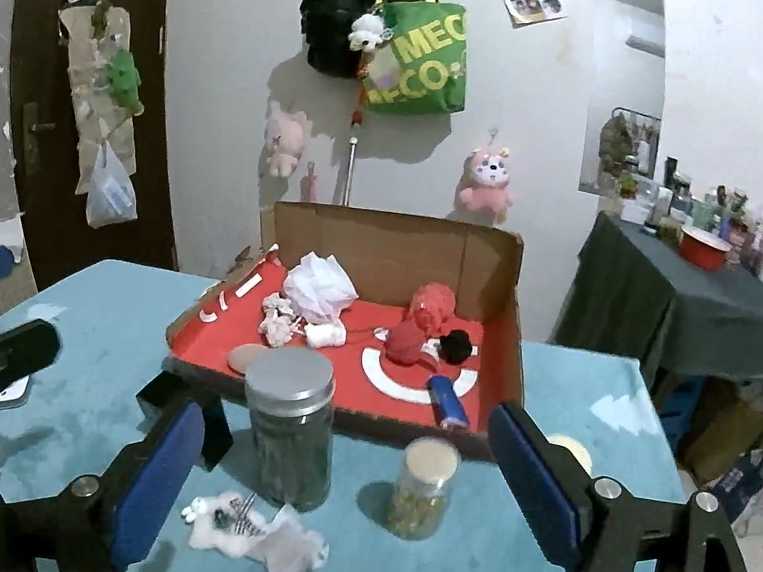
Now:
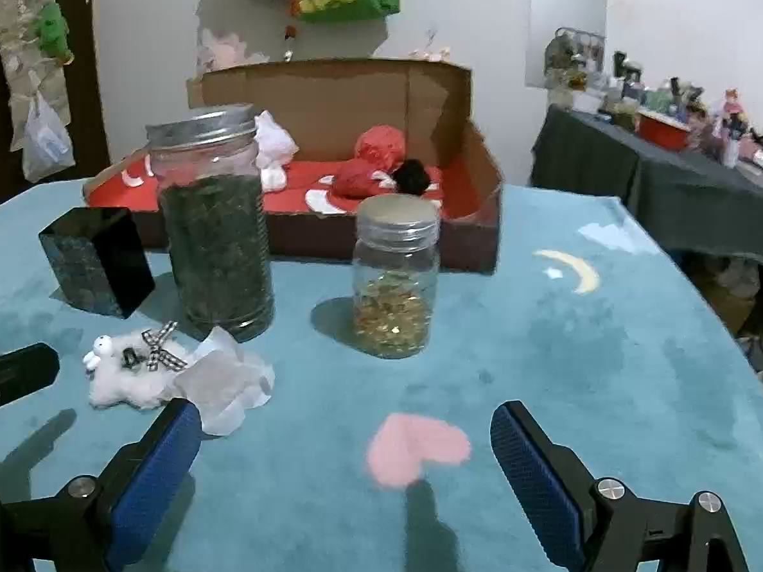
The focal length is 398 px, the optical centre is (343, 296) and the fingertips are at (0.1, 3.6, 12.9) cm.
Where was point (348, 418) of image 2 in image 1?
out of view
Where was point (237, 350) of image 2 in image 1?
[302, 525]
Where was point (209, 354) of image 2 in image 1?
[281, 525]
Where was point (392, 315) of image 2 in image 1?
[417, 512]
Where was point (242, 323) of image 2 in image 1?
[307, 503]
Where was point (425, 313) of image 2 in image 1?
[442, 508]
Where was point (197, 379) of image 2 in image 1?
[275, 550]
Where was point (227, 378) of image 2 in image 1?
[296, 550]
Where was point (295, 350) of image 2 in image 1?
[344, 527]
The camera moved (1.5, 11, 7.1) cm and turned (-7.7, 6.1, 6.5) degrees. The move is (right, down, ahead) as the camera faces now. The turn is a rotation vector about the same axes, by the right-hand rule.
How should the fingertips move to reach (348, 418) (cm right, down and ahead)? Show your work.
Match in image 1: out of view, so can't triangulate
Depth by eye ≈ 17.8 cm
Right of the camera = (x - centre x) · depth / focal length = (348 - 343) · 17.8 / 398 = 0.2 cm
Down from the camera = (y - centre y) · depth / focal length = (418 - 296) · 17.8 / 398 = 5.5 cm
From the fingertips = (right, down, depth) - fingertips = (0.2, 5.5, 17.8) - (0.1, 3.6, 12.9) = (0.1, 1.9, 4.9) cm
Is that point where the fingertips would close? no
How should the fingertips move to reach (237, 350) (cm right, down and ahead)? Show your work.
Match in image 1: (302, 525)
Lens distortion: too large to triangulate
Depth by eye ≈ 20.1 cm
Right of the camera ≈ -5.5 cm
Down from the camera ≈ 2.8 cm
From the fingertips = (right, down, depth) - fingertips = (-5.5, 2.8, 20.1) - (0.1, 3.6, 12.9) = (-5.6, -0.8, 7.2) cm
Is that point where the fingertips would close? no
